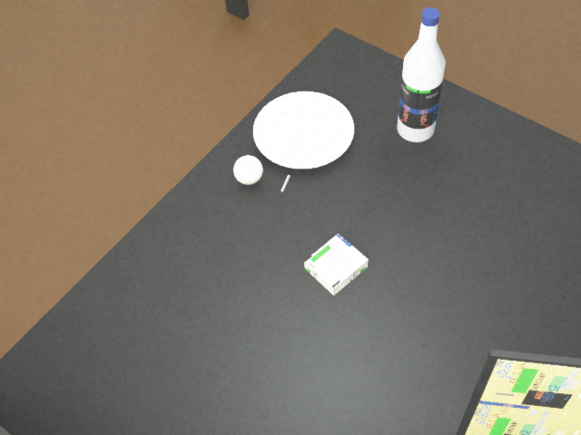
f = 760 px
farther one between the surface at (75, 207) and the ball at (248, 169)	The surface at (75, 207)
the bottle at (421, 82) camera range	1.40 metres
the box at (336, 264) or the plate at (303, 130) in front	The box
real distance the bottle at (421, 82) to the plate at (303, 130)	0.28 metres
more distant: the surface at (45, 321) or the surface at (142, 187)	The surface at (142, 187)
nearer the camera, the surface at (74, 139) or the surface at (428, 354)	The surface at (428, 354)
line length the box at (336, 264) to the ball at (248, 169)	0.26 metres
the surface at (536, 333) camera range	1.30 metres
